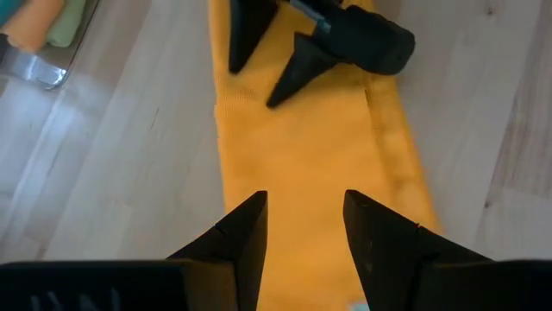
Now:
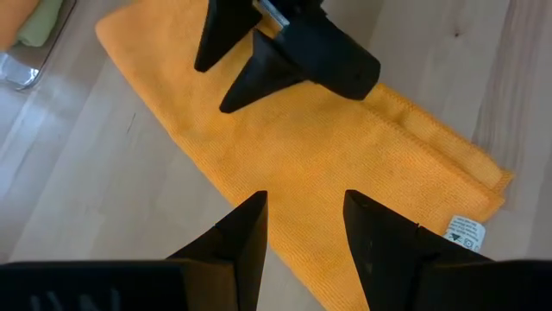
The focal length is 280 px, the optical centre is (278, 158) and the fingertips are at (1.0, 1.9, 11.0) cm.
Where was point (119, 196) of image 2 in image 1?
[146, 191]
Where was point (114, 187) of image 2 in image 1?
[141, 183]
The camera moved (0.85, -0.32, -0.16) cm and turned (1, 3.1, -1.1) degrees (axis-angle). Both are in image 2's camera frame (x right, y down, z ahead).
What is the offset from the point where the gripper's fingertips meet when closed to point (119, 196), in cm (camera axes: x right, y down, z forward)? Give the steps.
Same point in image 1: (146, 191)
Lens distortion: small
Corrected for the turn = (146, 191) rotated by (-1, -3.1, 1.1) degrees = (126, 194)
Shift in x = 126 - 119 = 7 px, too small to triangulate
Depth by eye ≈ 27.6 cm
Right of the camera = (x - centre x) · depth / focal length = (119 - 278) · 27.6 / 280 = -15.7 cm
Down from the camera = (y - centre y) · depth / focal length = (196 - 158) · 27.6 / 280 = 3.7 cm
Offset = (right, down, depth) - fingertips = (-15.7, 3.7, 27.6) - (1.0, 1.9, 11.0) = (-16.7, 1.8, 16.6) cm
Would closing now pinch that exact spot? no
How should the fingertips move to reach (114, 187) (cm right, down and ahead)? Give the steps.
Same point in image 1: (141, 183)
Lens distortion: small
Corrected for the turn = (141, 183) rotated by (-1, -3.1, 1.1) degrees = (121, 186)
Shift in x = 121 - 114 = 7 px, too small to triangulate
Depth by eye ≈ 28.0 cm
Right of the camera ≈ -16.6 cm
Down from the camera ≈ 3.0 cm
Offset = (right, down, depth) - fingertips = (-16.6, 3.0, 28.0) - (1.0, 1.9, 11.0) = (-17.6, 1.1, 17.0) cm
Would closing now pinch that exact spot? no
